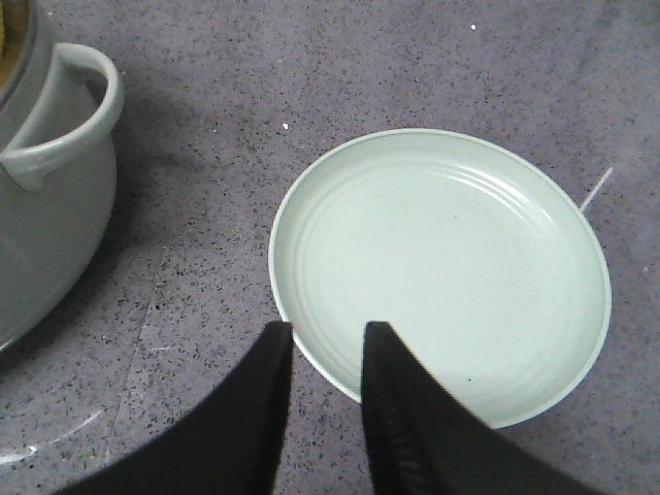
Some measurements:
Estimate how much forward motion is left before the fingertips draw level with the pale green plate at <425, 231>. Tell me briefly. Around 21.1 cm to go.
Horizontal alignment with the pale green plate at <425, 231> requires moving which way, left or right? Tell me briefly. The pale green plate at <425, 231>? right.
